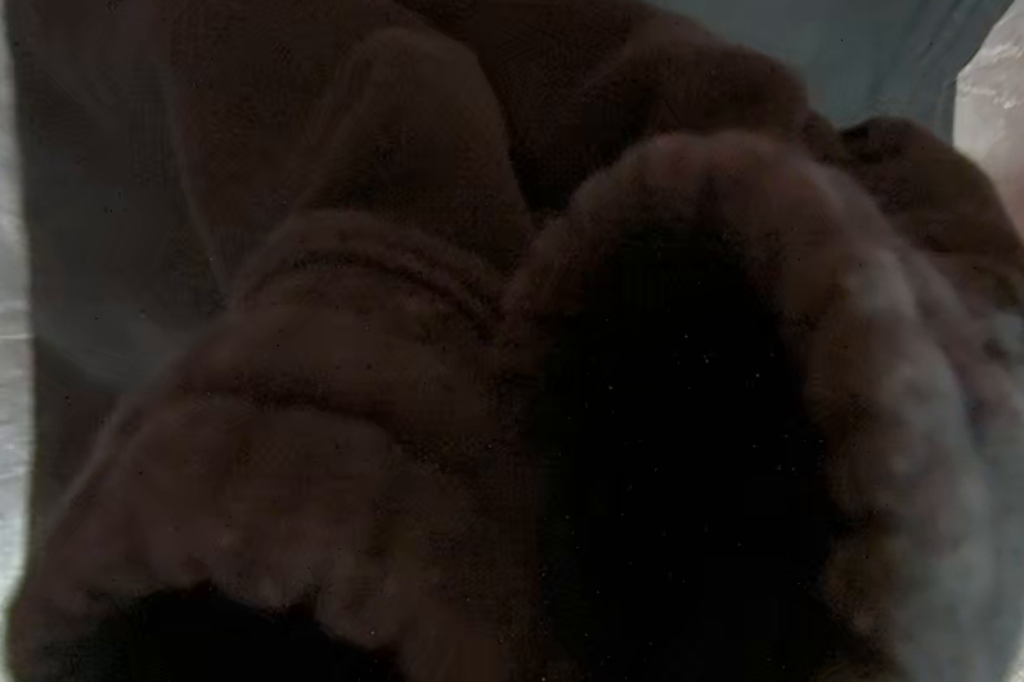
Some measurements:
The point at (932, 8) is 27 millimetres above the tabletop.
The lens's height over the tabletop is 232 millimetres.
